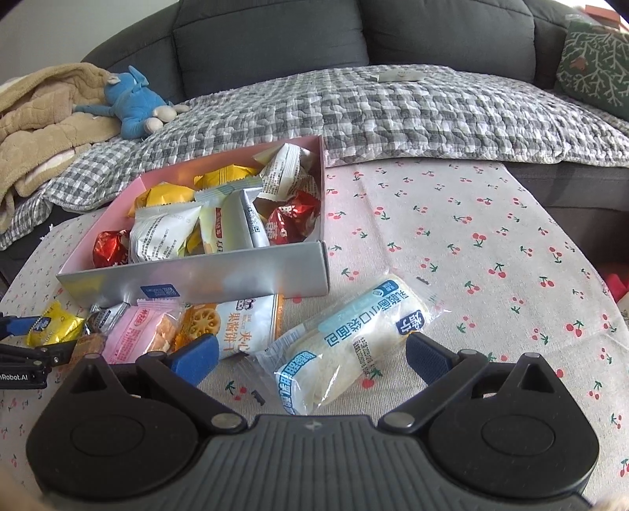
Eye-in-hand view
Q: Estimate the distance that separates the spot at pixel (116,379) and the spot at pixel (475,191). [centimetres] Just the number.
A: 31.5
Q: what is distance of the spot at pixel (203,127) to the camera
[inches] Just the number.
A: 14.9
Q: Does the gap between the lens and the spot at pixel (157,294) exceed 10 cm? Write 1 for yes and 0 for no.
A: 1
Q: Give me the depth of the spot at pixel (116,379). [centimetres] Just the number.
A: 6.5
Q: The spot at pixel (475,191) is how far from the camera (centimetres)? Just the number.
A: 25.9
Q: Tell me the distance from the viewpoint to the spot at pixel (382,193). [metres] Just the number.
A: 0.274
